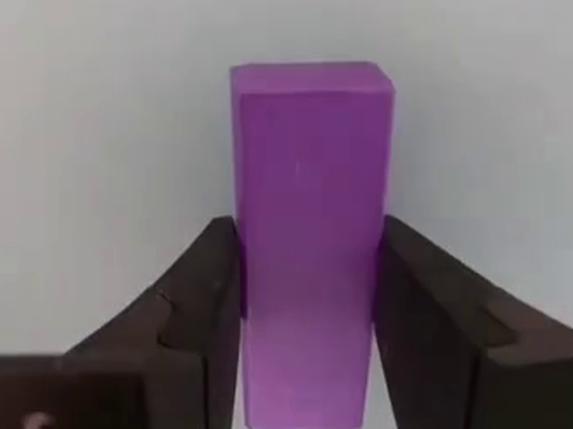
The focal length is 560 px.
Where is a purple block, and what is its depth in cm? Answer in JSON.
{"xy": [310, 108], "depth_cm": 8.1}
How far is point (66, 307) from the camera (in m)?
0.125
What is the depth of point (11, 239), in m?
0.121
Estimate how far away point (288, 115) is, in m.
0.081
